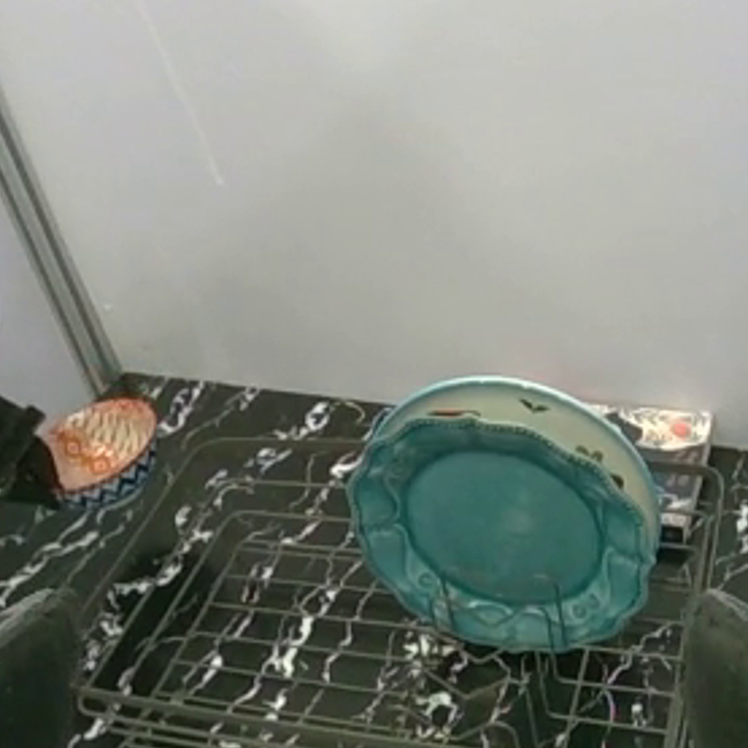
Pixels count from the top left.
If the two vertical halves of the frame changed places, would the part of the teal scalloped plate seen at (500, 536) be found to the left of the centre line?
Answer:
Yes
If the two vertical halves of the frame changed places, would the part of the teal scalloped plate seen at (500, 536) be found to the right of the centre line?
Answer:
No
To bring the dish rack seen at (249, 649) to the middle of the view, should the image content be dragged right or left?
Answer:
Right
